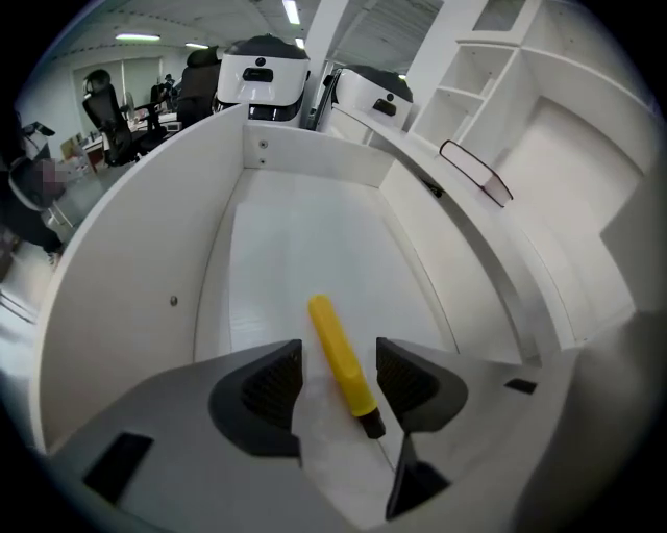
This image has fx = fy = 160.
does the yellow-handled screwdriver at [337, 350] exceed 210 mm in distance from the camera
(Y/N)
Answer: N
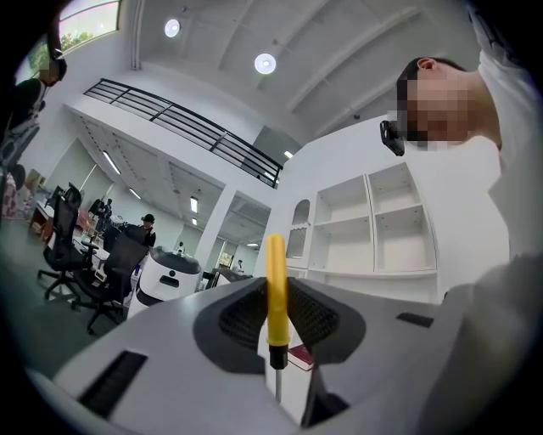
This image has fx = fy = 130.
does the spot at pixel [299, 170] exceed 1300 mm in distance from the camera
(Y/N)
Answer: Y
